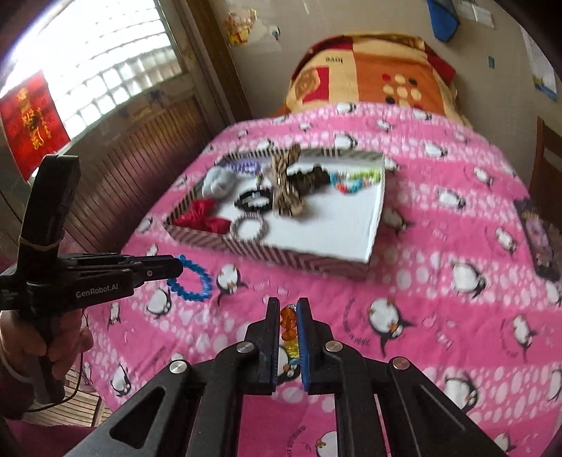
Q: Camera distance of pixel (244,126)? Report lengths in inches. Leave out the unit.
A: 22.9
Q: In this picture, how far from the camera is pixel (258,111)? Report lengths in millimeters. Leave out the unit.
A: 832
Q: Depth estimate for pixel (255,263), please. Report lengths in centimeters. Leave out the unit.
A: 27.6
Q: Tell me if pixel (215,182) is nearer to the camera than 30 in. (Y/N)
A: Y
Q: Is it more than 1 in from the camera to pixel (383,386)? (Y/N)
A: Y
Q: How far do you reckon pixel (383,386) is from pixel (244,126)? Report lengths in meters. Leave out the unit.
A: 0.692
